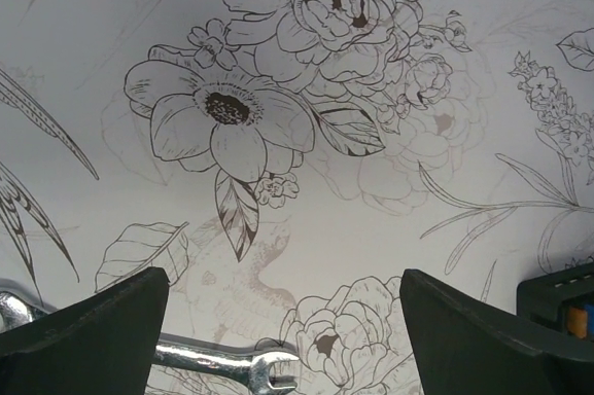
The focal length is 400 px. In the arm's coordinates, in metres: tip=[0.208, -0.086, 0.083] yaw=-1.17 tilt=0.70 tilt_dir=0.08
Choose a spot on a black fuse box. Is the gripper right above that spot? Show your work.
Black fuse box: at (545, 297)
Where the gripper would land: (240, 229)
Gap right in the picture ≈ 0.197 m
Gap up in the picture ≈ -0.054 m
Picture right, in the arm's axes = (cos(yaw), sin(yaw)) = (cos(-1.17), sin(-1.17)) = (0.390, -0.921)
Picture up, in the arm's axes = (-sin(yaw), cos(yaw)) = (0.921, 0.390)
Move = gap right × picture right + gap up × picture up = 0.197 × (0.390, -0.921) + (-0.054) × (0.921, 0.390) = (0.027, -0.202) m
New position = tip + move = (0.208, -0.086) + (0.027, -0.202) = (0.235, -0.288) m
Distance to move = √(0.027² + (-0.202)²) = 0.204 m
Lined up (within 0.02 m)? 0.204 ≥ 0.02, so no
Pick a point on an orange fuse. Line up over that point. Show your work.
Orange fuse: at (577, 316)
Where the gripper would land: (240, 229)
Gap right in the picture ≈ 0.217 m
Gap up in the picture ≈ -0.067 m
Picture right, in the arm's axes = (cos(yaw), sin(yaw)) = (cos(-1.17), sin(-1.17)) = (0.390, -0.921)
Picture up, in the arm's axes = (-sin(yaw), cos(yaw)) = (0.921, 0.390)
Move = gap right × picture right + gap up × picture up = 0.217 × (0.390, -0.921) + (-0.067) × (0.921, 0.390) = (0.023, -0.226) m
New position = tip + move = (0.208, -0.086) + (0.023, -0.226) = (0.231, -0.312) m
Distance to move = √(0.023² + (-0.226)²) = 0.227 m
Lined up to begin with (within 0.02 m)? 0.227 ≥ 0.02, so no
